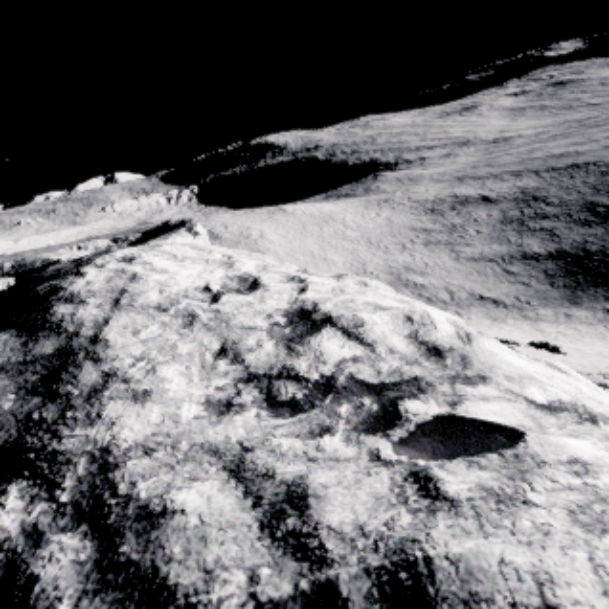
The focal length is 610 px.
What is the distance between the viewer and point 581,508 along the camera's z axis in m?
4.23

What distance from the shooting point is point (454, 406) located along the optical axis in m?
5.94

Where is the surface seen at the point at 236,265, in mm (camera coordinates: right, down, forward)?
(-997, -599, 8880)

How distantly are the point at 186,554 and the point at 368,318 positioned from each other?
12.2 feet

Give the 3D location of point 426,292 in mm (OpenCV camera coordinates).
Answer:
(14100, -1828, 73083)

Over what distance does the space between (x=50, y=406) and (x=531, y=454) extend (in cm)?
402

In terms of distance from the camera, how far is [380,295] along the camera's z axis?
8.29 metres

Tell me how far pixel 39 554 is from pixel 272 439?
1895mm

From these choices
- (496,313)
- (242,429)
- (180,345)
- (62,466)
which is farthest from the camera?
(496,313)

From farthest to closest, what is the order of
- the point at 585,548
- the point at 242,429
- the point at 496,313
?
the point at 496,313 > the point at 242,429 > the point at 585,548

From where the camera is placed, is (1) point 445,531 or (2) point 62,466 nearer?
(1) point 445,531

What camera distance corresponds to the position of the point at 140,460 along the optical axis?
5047mm

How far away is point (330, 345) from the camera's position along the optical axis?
22.2 ft

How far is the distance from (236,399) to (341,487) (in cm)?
164

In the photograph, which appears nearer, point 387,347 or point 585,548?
point 585,548

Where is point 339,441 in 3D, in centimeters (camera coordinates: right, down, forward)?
(28, 110, 543)

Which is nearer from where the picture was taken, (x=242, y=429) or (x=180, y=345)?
(x=242, y=429)

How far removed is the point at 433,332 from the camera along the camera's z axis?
7320 millimetres

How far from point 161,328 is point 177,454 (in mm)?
1928

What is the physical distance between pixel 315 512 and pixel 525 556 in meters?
1.36

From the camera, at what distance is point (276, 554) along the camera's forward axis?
164 inches

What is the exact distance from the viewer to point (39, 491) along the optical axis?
15.8 feet

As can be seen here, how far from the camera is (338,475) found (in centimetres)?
483
